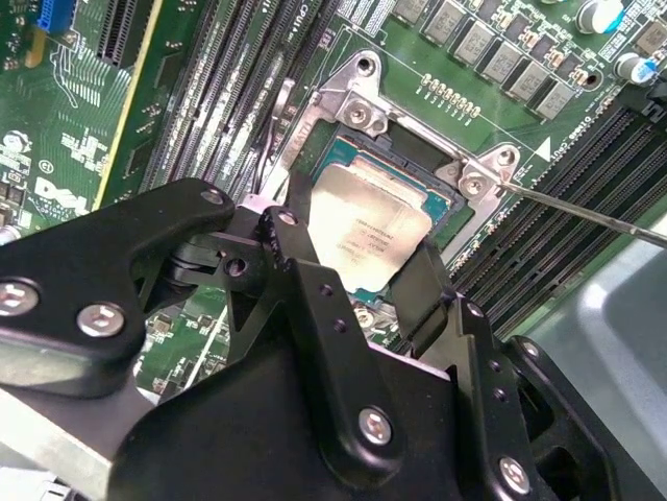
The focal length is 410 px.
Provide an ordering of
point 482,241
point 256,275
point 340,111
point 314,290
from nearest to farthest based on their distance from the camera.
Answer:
point 314,290, point 256,275, point 340,111, point 482,241

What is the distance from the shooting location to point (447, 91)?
0.427 ft

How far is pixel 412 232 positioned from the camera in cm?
14.6

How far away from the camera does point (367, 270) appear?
155 millimetres

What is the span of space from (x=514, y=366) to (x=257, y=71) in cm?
11.4

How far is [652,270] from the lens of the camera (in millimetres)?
150

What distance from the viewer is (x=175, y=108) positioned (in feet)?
0.45

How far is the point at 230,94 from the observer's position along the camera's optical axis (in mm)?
133

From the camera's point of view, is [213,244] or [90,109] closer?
[213,244]

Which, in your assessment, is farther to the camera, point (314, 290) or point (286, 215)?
point (286, 215)

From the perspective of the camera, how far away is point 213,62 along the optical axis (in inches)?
5.03

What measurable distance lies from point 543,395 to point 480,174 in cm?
7.2

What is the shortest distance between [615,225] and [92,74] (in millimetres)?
187

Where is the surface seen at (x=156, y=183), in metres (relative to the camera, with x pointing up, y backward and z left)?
(0.023, -0.150, 0.064)

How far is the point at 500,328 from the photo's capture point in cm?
17.8

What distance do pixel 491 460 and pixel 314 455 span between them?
0.03 metres

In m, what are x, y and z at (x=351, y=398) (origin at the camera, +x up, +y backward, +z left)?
(-0.024, -0.065, -0.003)
